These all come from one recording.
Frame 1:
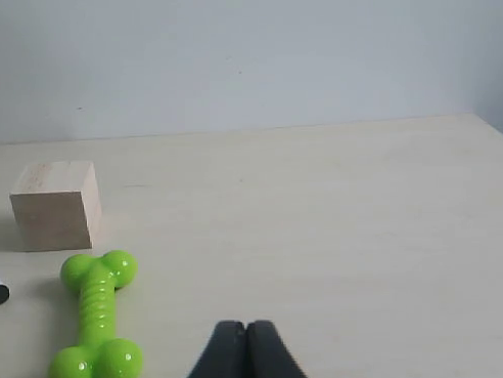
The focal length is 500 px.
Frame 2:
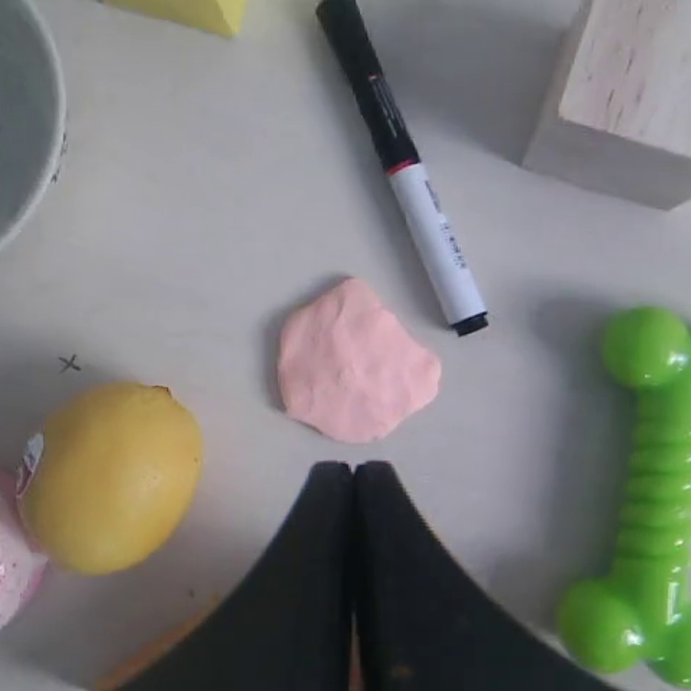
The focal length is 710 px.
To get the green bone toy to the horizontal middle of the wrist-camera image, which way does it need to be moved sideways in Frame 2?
Left
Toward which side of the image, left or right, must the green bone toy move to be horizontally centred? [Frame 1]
Right
